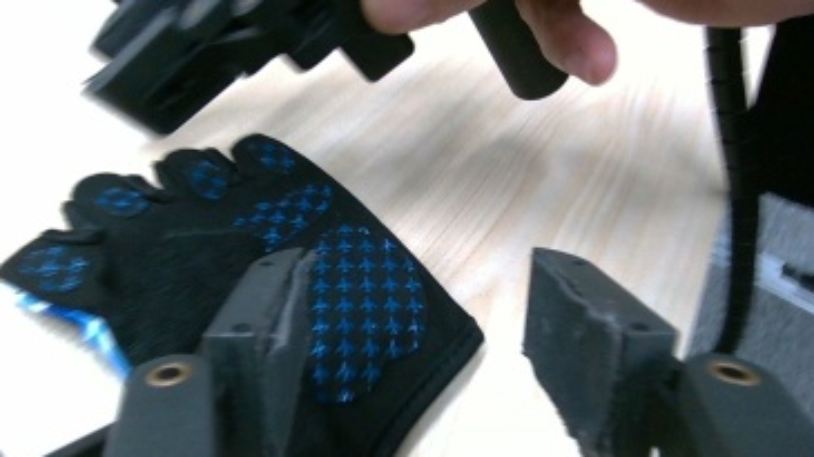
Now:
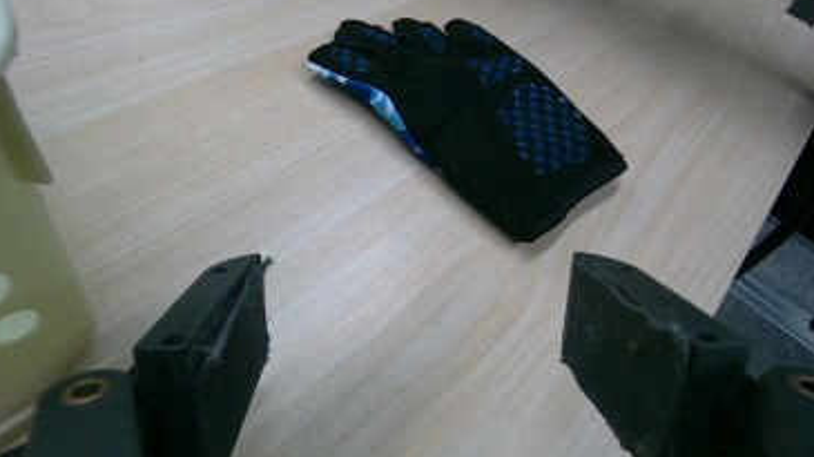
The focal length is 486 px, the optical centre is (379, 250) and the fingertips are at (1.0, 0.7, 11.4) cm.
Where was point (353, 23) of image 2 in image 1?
[96, 180]
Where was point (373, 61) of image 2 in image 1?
[96, 260]
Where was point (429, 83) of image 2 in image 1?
[168, 289]
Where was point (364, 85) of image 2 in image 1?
[70, 314]
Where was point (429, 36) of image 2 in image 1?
[200, 179]
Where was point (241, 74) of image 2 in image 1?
out of view
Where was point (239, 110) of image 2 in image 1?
out of view
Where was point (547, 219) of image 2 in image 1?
out of view
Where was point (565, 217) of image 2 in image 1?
out of view
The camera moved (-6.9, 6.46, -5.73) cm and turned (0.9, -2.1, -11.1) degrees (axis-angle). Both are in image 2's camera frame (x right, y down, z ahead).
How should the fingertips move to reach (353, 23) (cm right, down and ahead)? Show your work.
Match in image 1: (96, 180)
Lens distortion: small
Without the rotation = (96, 180) rotated by (-0.9, 2.1, 11.1) degrees = (137, 139)
Disparity in x = 137 − 353 = -216 px
Pixels from centre = 137 − 379 = -242 px
Depth = (focal length × move right − pixels from centre × move ahead) ÷ disparity = (486 × (-6.9) − (-242) × (-5.73)) ÷ (-216) = (-3353.4 − 1386.66) ÷ (-216) = -4740.06 ÷ (-216) = 21.9 cm
Right of the camera = (x − centre x) × depth ÷ focal length = (353 − 379) × 21.9 ÷ 486 = -1.2 cm
Down from the camera = (y − centre y) × depth ÷ focal length = (23 − 250) × 21.9 ÷ 486 = -10.2 cm
From the fingertips = (right, down, depth) − fingertips = (-1.2, -10.2, 21.9) − (1.0, 0.7, 11.4) = (-2.2, -10.9, 10.5) cm
Would closing now pinch that exact spot? no
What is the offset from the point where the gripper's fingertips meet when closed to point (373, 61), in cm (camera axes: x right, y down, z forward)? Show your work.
Match in image 1: (96, 260)
Lens distortion: small
Without the rotation = (96, 260) rotated by (-0.9, 2.1, 11.1) degrees = (122, 215)
Disparity in x = 122 − 373 = -251 px
Pixels from centre = 122 − 379 = -257 px
Depth = (focal length × move right − pixels from centre × move ahead) ÷ disparity = (486 × (-6.9) − (-257) × (-5.73)) ÷ (-251) = (-3353.4 − 1472.61) ÷ (-251) = -4826.01 ÷ (-251) = 19.2 cm
Right of the camera = (x − centre x) × depth ÷ focal length = (373 − 379) × 19.2 ÷ 486 = -0.2 cm
Down from the camera = (y − centre y) × depth ÷ focal length = (61 − 250) × 19.2 ÷ 486 = -7.5 cm
From the fingertips = (right, down, depth) − fingertips = (-0.2, -7.5, 19.2) − (1.0, 0.7, 11.4) = (-1.2, -8.2, 7.8) cm
Would closing now pinch that exact spot? no
